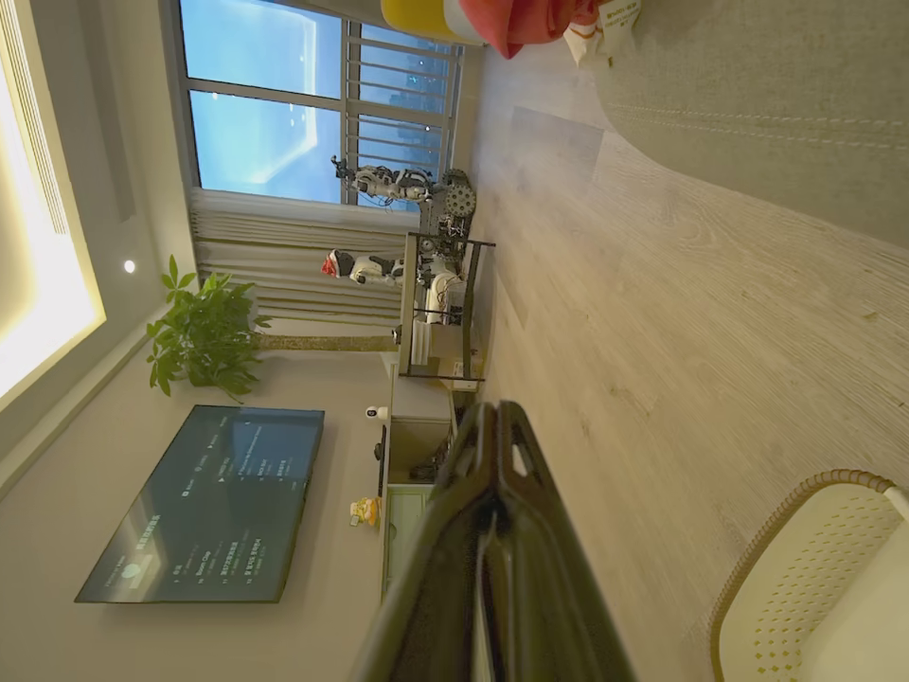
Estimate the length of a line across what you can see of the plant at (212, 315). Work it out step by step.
Physical size ~ 76.9 cm
Edge pixels: (192, 385), (224, 276)
Size in the image = sqrt((224 - 192)**2 + (385 - 276)**2) = 114 px
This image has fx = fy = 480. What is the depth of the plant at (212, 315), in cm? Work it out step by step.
Depth = focal length * physical size / size in the image = 480 * 76.9 / 114 = 323.8 cm
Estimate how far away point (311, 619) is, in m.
1.857
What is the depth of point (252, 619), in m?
1.831
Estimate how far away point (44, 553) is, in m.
1.947
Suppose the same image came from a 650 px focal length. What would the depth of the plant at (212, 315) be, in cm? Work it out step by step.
Depth = focal length * physical size / size in the image = 650 * 76.9 / 114 = 438.5 cm
